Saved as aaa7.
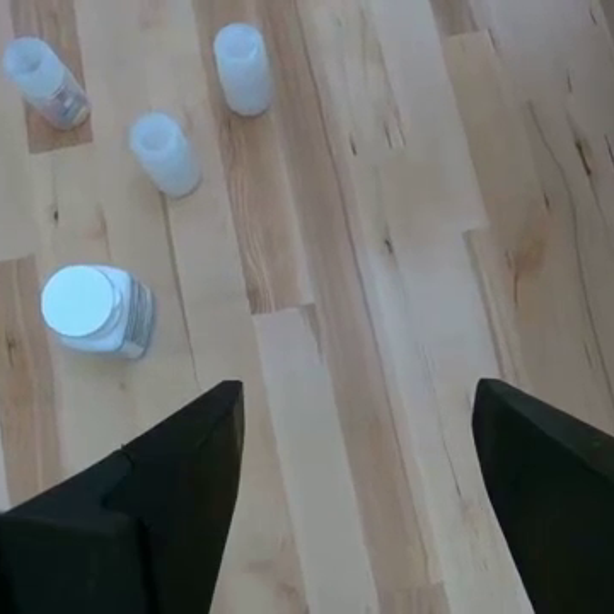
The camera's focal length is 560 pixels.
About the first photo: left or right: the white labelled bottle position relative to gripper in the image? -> left
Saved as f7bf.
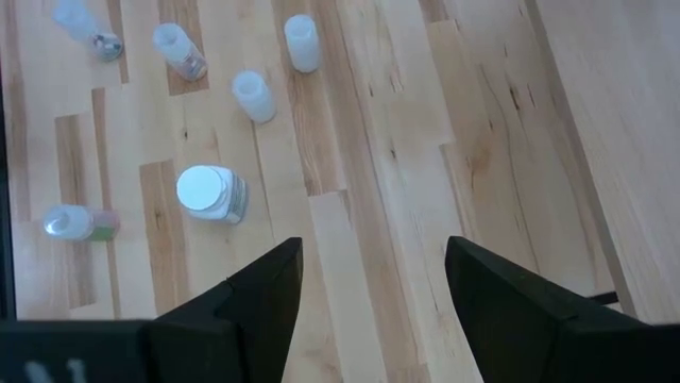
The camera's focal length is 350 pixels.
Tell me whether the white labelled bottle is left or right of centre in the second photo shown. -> left
